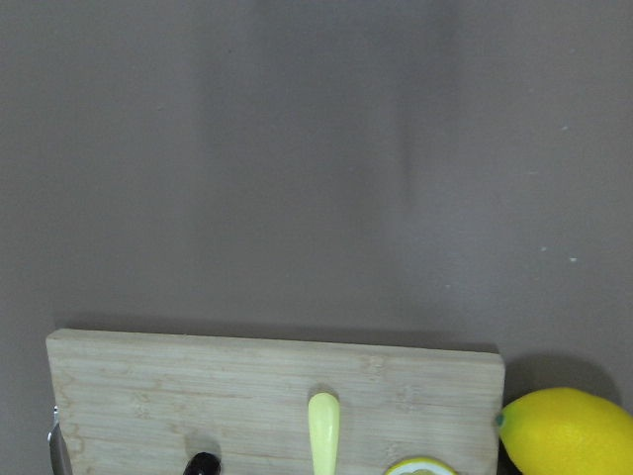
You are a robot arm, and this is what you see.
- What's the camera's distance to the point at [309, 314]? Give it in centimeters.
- Roughly 32.9 cm.
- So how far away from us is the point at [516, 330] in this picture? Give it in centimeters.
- Roughly 30.8 cm.
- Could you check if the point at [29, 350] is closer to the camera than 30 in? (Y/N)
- Y.
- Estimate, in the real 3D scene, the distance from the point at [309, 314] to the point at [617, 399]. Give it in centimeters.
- Roughly 21.6 cm.
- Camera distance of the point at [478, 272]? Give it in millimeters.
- Roughly 304 mm.
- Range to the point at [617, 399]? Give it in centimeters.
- Roughly 30.7 cm.
